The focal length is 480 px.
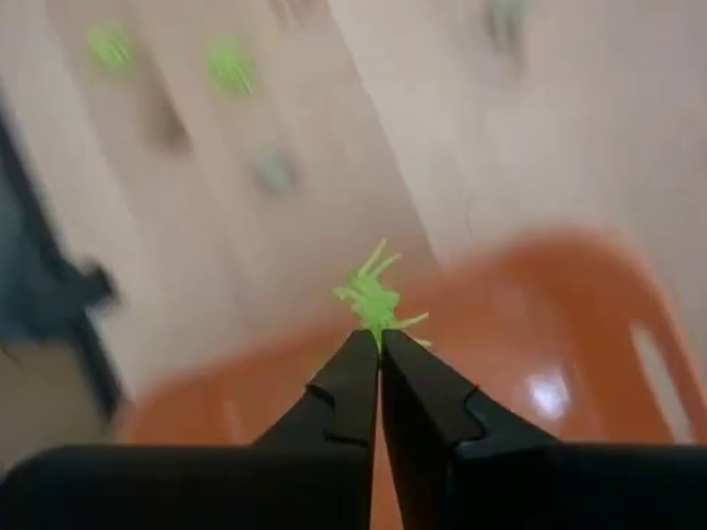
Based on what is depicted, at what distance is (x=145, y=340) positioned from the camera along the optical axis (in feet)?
0.853

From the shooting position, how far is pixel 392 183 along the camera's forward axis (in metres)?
0.242

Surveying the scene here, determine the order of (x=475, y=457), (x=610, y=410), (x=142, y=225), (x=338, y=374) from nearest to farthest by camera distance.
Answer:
(x=475, y=457) < (x=338, y=374) < (x=610, y=410) < (x=142, y=225)

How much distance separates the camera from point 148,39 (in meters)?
0.248

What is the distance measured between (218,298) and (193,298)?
14 mm

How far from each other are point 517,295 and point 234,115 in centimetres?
17.0

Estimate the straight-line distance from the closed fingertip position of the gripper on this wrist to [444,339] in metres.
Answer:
0.140

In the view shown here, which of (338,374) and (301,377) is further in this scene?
(301,377)

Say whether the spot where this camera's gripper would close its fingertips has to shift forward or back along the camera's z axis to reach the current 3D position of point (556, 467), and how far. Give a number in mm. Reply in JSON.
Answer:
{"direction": "back", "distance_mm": 73}

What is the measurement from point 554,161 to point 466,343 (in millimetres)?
98

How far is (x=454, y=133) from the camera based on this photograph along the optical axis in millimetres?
238

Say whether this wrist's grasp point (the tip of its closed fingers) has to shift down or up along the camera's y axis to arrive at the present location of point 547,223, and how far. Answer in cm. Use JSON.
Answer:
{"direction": "up", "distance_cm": 3.9}

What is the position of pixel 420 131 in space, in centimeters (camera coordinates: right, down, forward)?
(3.3, -6.6, 24.0)

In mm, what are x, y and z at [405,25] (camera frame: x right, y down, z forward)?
(26, -118, 237)

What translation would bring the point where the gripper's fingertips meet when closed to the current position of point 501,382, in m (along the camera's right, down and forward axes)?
(0.069, 0.039, 0.130)

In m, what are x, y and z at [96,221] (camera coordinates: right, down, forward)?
(-0.144, -0.024, 0.257)

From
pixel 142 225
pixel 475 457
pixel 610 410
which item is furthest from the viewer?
pixel 142 225

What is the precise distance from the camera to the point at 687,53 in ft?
0.745

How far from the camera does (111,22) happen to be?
0.249 meters

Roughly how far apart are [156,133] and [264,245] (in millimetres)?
85

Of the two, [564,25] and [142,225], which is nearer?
[564,25]

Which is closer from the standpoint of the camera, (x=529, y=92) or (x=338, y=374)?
(x=338, y=374)

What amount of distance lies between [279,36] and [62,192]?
0.148m

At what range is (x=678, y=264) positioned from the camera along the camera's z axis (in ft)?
0.766

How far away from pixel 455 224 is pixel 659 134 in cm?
10.2

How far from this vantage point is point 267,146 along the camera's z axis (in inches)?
9.70

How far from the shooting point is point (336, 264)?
0.248 m
